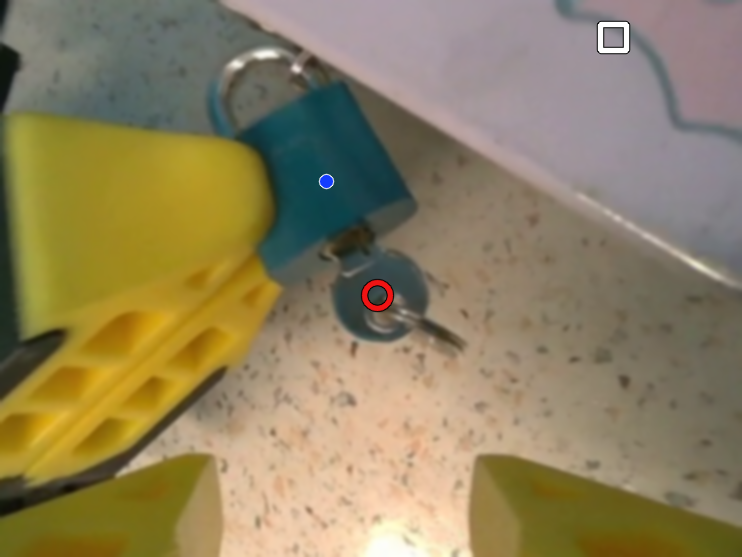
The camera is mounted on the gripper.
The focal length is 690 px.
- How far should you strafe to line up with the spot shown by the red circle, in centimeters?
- Right 0.5 cm
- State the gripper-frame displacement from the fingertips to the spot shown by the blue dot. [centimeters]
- Left 0.3 cm, up 3.4 cm and forward 2.6 cm
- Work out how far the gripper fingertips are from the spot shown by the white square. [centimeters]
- About 6.6 cm
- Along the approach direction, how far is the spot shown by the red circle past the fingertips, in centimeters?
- About 2.1 cm
